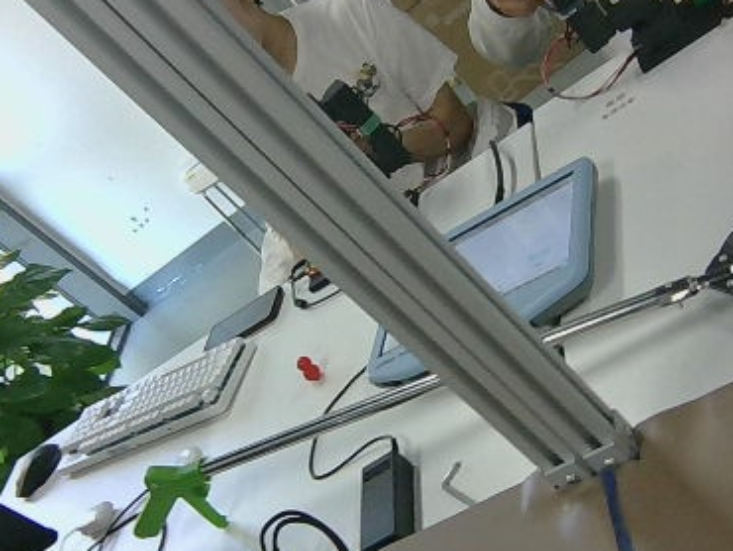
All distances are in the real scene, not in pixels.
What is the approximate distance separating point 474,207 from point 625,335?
1.248 feet

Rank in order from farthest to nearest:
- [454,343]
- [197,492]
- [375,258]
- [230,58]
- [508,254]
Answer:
[197,492] > [508,254] > [454,343] > [375,258] > [230,58]

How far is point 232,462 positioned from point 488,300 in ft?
1.747

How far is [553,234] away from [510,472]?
0.874ft

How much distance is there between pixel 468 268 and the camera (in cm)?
54.8

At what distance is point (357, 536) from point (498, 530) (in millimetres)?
255

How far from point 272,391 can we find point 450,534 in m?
0.558

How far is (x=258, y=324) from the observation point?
1383 millimetres

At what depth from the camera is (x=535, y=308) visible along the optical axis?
881 millimetres

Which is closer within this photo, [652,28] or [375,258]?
[375,258]

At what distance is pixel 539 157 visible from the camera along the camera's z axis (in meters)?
1.133

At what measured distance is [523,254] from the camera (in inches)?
37.69

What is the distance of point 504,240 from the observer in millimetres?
1006

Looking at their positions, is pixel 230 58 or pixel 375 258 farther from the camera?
pixel 375 258

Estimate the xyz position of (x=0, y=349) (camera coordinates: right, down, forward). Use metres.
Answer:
(-1.109, 0.227, 2.876)

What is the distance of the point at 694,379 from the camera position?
2.373 feet

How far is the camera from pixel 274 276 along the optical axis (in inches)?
62.19

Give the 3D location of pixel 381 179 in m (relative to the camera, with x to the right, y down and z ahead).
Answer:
(0.009, -0.054, 0.518)

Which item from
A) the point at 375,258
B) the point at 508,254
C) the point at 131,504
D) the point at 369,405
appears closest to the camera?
the point at 375,258

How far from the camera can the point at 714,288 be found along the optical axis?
2.449 ft

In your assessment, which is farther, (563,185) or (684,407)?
(563,185)

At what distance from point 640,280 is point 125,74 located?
54.3 cm

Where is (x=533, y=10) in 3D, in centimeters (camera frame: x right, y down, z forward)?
(23.3, -36.8, 126.7)
